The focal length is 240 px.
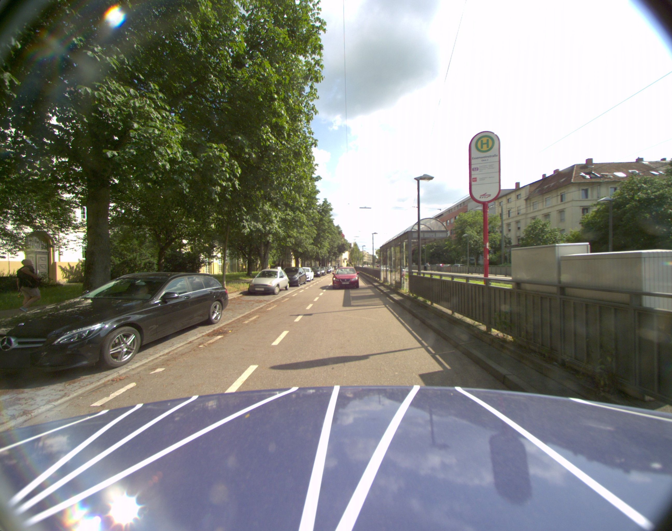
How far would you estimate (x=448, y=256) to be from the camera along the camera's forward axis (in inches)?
2666

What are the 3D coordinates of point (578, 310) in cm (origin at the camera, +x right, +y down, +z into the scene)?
(259, 46, 254)

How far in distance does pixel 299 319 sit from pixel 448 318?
443 cm

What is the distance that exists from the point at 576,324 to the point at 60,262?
112ft

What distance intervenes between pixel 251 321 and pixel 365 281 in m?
15.5

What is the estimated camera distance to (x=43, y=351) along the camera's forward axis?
3.20 metres

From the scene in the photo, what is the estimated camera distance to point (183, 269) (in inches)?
1085

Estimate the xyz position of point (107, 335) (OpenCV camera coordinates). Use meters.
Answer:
(-3.48, 1.01, 3.56)

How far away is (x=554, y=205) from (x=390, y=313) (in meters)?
55.7

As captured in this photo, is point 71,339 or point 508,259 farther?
point 508,259

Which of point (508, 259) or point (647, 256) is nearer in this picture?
point (647, 256)

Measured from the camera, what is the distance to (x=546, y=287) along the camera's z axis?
2939 millimetres

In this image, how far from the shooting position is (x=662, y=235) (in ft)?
63.1

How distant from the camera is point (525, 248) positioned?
27.4 meters

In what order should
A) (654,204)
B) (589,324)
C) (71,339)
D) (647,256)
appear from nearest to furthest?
1. (589,324)
2. (71,339)
3. (654,204)
4. (647,256)

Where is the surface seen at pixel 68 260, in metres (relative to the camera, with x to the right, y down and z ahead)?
(-25.46, -0.74, 22.30)

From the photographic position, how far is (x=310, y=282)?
2410 cm

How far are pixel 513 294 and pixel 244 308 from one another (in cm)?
912

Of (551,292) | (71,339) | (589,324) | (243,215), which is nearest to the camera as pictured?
(589,324)

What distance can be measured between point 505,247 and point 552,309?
2172 inches

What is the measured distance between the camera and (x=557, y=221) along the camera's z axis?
44377 millimetres

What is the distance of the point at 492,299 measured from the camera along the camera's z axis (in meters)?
3.99

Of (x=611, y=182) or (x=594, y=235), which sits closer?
(x=594, y=235)
